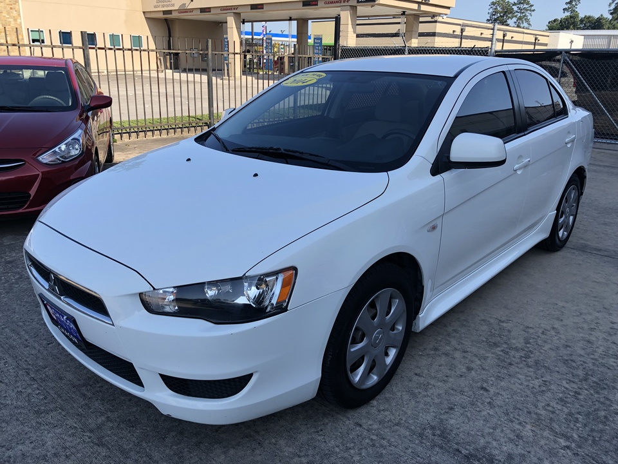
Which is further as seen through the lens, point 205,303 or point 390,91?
point 390,91

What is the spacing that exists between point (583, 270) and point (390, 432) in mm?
2876

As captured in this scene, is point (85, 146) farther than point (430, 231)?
Yes

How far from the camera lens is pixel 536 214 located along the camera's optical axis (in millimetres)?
4098

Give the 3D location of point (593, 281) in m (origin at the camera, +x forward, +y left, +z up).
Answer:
(4.23, -2.32, -0.41)

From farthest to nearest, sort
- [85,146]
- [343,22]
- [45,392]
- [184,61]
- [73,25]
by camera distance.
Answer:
[184,61]
[73,25]
[343,22]
[85,146]
[45,392]

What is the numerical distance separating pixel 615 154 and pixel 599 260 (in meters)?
6.25

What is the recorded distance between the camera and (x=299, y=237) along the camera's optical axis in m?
2.15

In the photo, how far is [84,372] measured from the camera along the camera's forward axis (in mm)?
2854

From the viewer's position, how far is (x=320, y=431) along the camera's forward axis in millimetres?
2467

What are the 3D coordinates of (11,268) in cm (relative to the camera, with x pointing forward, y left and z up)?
(412, 236, -29)

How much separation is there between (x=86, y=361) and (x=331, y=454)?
120 cm

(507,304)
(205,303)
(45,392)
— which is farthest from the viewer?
(507,304)

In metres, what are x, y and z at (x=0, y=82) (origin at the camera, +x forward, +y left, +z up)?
(5.74, 3.41, 1.66)

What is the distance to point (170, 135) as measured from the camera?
10.7 m

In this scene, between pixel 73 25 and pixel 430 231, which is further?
pixel 73 25

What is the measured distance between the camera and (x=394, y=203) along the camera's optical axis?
250cm

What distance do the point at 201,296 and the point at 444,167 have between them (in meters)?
1.55

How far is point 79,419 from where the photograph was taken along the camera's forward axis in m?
2.50

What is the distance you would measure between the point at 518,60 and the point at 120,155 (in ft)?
21.1

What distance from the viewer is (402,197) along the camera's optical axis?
2.55 m

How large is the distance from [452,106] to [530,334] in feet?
5.18

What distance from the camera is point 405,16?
3250 cm
